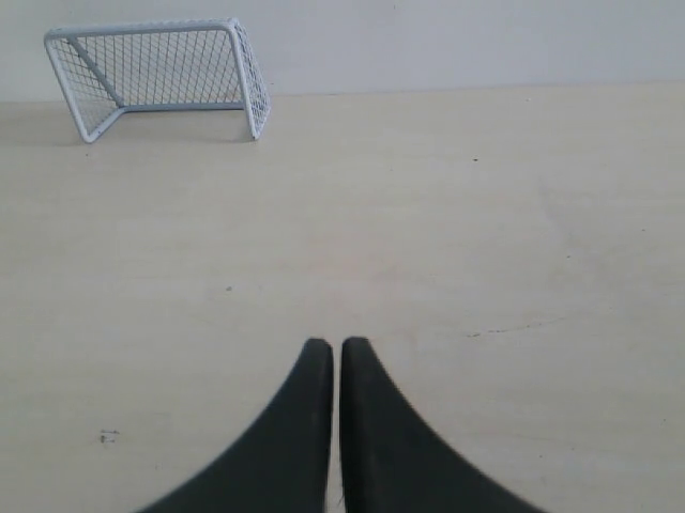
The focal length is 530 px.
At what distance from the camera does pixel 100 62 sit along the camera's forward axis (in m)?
0.646

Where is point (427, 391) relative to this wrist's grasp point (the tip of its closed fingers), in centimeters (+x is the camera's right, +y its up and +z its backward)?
(5.1, -6.0, -19.1)

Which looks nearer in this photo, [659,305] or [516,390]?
[516,390]

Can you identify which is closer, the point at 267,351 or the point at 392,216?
the point at 267,351

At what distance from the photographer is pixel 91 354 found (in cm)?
35.7

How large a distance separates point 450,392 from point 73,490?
21.1 cm

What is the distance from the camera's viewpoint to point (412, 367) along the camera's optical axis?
12.86 inches

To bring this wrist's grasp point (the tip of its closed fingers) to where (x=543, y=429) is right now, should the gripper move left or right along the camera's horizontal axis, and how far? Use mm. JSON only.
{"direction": "right", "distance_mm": 109}

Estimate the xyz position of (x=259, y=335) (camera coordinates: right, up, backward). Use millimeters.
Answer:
(-55, -68, -358)

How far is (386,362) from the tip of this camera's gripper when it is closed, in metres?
0.218

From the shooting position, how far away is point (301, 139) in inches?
23.36

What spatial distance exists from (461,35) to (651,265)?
1.196ft

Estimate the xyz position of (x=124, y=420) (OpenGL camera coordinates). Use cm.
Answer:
(-12.7, -10.9, -31.3)

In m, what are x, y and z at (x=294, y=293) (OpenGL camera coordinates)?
(-0.034, -0.043, -0.388)

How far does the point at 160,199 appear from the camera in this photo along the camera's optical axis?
511 mm

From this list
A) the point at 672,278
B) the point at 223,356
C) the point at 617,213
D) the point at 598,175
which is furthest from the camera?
the point at 598,175

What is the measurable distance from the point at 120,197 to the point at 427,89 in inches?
15.33

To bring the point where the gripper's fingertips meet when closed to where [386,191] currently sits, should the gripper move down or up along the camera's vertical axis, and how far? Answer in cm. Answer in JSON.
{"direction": "up", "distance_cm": 7.2}

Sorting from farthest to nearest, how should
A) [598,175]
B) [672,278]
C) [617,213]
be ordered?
[598,175], [617,213], [672,278]

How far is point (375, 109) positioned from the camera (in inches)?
25.29

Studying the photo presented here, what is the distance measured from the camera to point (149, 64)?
66.2cm

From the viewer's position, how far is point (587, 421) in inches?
11.36

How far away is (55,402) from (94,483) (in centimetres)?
7.0

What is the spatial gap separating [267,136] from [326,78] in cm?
13.1

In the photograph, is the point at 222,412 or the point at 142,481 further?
the point at 222,412

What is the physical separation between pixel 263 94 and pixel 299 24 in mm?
94

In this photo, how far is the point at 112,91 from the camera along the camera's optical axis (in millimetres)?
665
